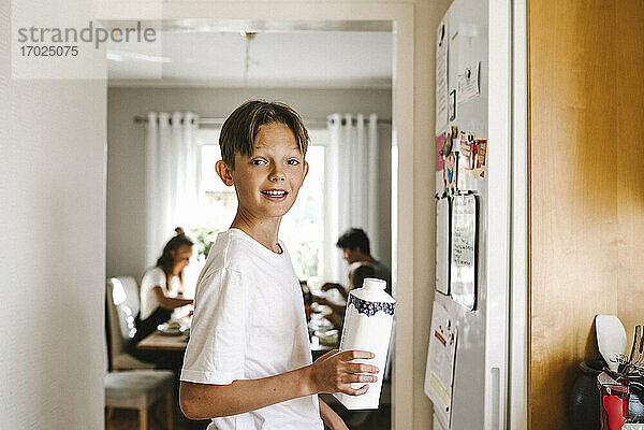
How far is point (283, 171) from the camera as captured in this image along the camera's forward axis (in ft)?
5.03

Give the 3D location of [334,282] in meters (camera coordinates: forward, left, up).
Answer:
(6.15, -0.11, -0.61)

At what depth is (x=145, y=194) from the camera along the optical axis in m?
6.15

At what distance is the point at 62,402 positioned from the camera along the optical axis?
2.21 m

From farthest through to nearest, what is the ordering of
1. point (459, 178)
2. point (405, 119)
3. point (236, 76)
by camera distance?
point (236, 76) → point (405, 119) → point (459, 178)

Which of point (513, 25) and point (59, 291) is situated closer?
point (513, 25)

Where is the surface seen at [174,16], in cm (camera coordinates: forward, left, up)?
(257, 56, 75)

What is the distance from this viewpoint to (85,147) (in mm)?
2416

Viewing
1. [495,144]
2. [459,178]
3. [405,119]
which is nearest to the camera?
[495,144]

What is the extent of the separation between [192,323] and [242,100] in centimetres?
500

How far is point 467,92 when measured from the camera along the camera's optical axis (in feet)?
6.32

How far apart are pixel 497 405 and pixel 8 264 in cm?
134

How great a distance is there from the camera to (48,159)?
2.09 meters

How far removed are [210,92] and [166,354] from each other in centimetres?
255

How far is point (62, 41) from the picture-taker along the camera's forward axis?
2213 mm

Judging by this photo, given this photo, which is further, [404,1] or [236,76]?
[236,76]

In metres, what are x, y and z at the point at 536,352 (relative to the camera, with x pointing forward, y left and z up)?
(1.67, -0.53, -0.34)

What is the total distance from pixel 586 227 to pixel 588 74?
0.38 metres

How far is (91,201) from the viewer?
2482mm

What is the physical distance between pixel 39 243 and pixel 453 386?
1.31 metres

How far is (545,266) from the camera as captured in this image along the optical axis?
1.66 metres

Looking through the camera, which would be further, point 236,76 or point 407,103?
point 236,76

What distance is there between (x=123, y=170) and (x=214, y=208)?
881 millimetres
